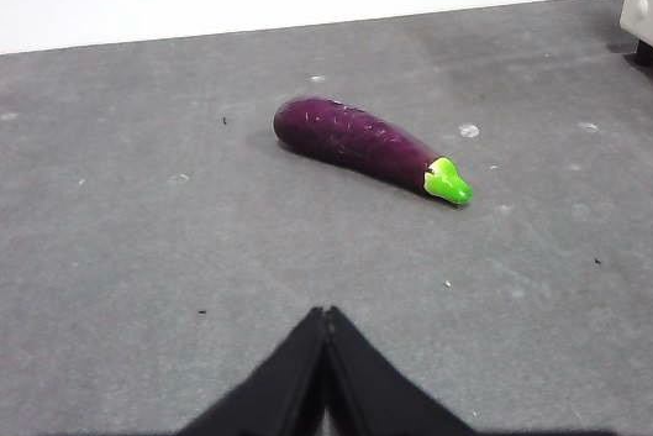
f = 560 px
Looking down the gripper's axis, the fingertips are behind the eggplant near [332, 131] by 29.1 centimetres.
